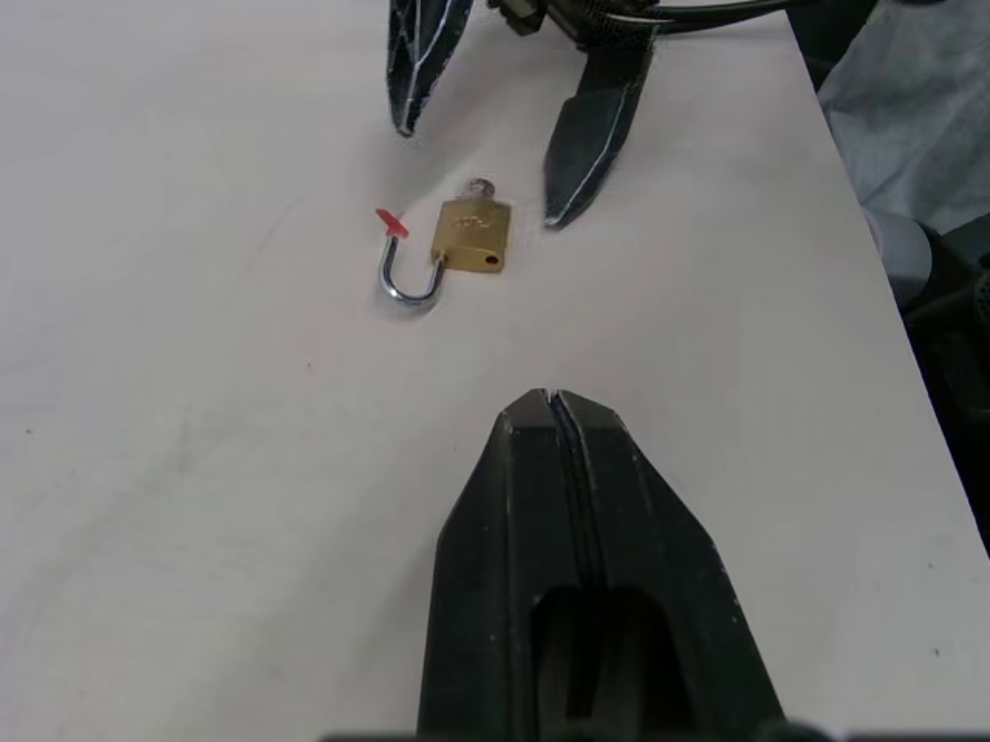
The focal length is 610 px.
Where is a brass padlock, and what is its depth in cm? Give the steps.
Location: (472, 224)
Endpoints: (438, 219), (508, 231)
Span in the image = sqrt((508 - 438)^2 + (231 - 219)^2) = 71 px
Physical span ≈ 2.2 cm
Depth = focal length * physical span / span in the image = 610 * 2.2 / 71 = 18.9 cm
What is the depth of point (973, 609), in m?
0.139
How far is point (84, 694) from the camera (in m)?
0.122
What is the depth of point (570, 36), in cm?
23.0
